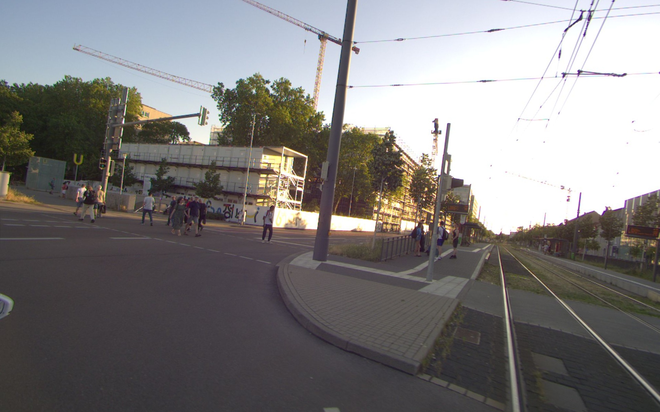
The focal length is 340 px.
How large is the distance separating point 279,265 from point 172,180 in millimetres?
42334

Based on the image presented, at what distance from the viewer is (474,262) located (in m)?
16.5

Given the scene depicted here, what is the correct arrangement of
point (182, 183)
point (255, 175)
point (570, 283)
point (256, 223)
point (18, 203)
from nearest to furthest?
point (570, 283) < point (18, 203) < point (256, 223) < point (255, 175) < point (182, 183)

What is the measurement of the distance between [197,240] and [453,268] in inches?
425

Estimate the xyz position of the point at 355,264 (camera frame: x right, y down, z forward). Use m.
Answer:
(0.89, 1.71, 12.29)

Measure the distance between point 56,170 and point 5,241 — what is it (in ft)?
153

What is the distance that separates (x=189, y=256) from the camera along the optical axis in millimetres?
9339

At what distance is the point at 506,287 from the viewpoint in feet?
38.7

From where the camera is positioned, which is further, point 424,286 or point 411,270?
point 411,270

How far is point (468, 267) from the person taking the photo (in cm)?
1452

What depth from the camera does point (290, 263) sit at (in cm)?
1051

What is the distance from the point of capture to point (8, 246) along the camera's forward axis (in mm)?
7601

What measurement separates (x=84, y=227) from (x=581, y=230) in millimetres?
53493

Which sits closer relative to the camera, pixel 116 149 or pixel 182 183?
pixel 116 149

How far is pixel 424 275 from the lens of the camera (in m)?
11.4

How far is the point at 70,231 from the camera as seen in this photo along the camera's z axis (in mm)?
11748

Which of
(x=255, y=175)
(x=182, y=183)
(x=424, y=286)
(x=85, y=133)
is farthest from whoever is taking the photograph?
(x=85, y=133)

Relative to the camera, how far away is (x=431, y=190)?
81.0 feet

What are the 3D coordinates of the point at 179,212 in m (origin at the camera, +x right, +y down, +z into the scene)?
(-6.63, -0.11, 14.77)

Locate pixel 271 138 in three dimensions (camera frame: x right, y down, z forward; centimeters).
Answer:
(-863, -1063, 4868)

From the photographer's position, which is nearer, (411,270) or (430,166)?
(411,270)

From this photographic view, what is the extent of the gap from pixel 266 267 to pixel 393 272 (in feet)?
14.2

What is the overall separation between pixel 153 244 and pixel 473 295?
973 cm
